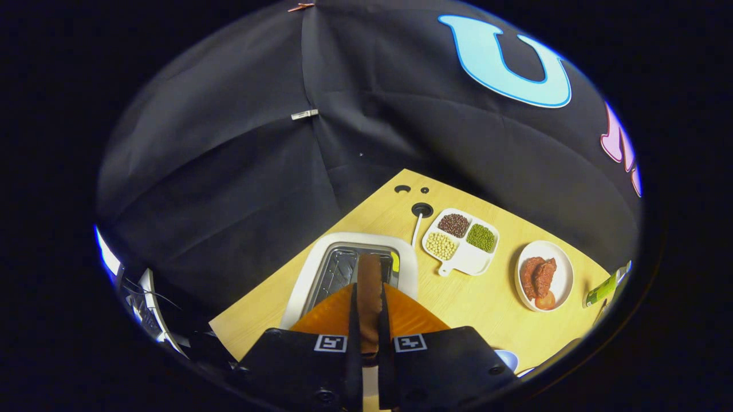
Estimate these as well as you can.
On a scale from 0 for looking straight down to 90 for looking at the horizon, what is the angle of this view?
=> 46°
